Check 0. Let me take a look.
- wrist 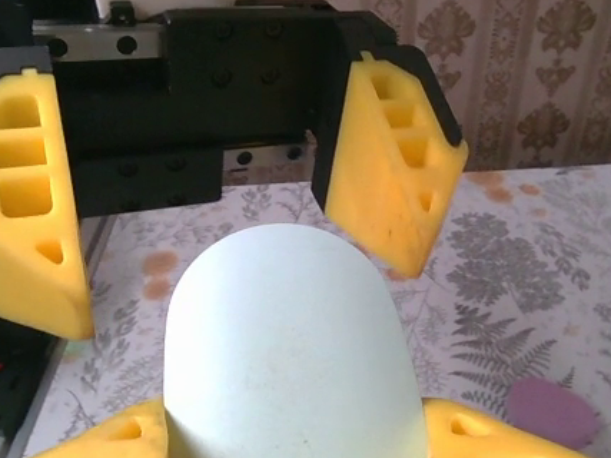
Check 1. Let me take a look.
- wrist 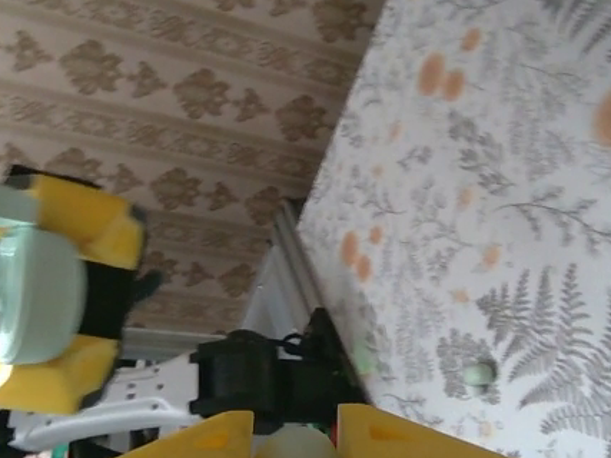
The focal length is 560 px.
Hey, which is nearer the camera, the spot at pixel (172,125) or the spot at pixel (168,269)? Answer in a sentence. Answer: The spot at pixel (172,125) and the spot at pixel (168,269) differ in depth, and the closer of them is the spot at pixel (172,125).
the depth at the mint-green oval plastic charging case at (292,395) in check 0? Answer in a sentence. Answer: The camera sees the mint-green oval plastic charging case at (292,395) in check 0 at a depth of 83 mm.
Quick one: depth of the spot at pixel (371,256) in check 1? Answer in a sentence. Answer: The range from the camera to the spot at pixel (371,256) in check 1 is 569 mm.
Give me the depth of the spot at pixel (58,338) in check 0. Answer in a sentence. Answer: The distance between the camera and the spot at pixel (58,338) in check 0 comes out to 510 mm.
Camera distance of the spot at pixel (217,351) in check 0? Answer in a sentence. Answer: The camera sees the spot at pixel (217,351) in check 0 at a depth of 87 mm.
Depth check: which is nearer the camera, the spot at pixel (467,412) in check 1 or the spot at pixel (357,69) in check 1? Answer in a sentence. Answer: Weighing the spot at pixel (467,412) in check 1 against the spot at pixel (357,69) in check 1 for camera distance, the nearer is the spot at pixel (467,412) in check 1.
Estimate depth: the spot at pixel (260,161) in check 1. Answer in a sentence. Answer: From the lens, the spot at pixel (260,161) in check 1 is about 775 mm away.
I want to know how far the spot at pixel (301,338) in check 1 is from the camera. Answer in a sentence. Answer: The distance between the camera and the spot at pixel (301,338) in check 1 comes out to 649 mm.
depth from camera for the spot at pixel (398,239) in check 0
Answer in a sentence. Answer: Seen from the camera, the spot at pixel (398,239) in check 0 lies at a depth of 152 mm.
